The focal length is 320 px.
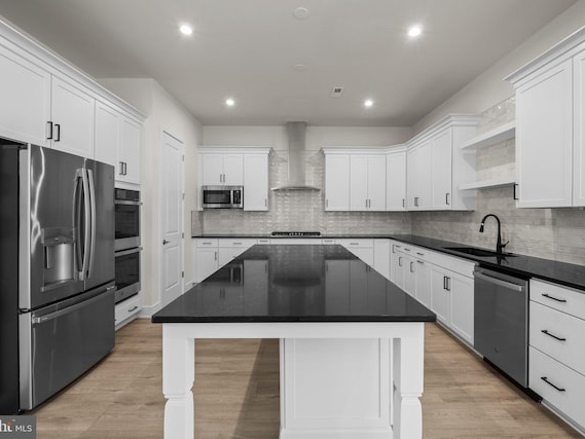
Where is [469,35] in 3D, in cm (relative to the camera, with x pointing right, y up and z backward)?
(163, 169, -297)

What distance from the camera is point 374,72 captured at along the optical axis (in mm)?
3758

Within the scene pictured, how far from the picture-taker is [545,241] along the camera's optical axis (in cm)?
280

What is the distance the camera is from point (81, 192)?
247cm

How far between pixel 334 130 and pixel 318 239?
216cm

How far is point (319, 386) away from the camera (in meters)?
1.60

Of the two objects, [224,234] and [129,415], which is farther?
[224,234]

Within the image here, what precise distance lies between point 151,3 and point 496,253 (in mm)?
3855

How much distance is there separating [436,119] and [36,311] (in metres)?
5.29

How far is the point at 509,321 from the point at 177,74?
414 centimetres

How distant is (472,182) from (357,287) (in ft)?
9.60

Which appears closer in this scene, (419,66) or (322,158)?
(419,66)

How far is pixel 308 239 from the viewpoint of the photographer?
5385mm

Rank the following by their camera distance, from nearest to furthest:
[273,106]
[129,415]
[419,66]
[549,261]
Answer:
1. [129,415]
2. [549,261]
3. [419,66]
4. [273,106]

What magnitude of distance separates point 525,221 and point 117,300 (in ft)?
13.3

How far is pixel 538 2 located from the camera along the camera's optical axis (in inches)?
98.6

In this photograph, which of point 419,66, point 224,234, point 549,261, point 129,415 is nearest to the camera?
point 129,415

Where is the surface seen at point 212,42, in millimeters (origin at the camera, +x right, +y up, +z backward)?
(-774, 1703, -3115)

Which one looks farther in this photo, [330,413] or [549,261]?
[549,261]

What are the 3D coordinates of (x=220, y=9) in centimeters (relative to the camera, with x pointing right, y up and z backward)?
(-58, 170, -262)

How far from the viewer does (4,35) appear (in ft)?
6.92

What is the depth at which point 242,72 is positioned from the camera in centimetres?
376

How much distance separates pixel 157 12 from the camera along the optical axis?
2.66m
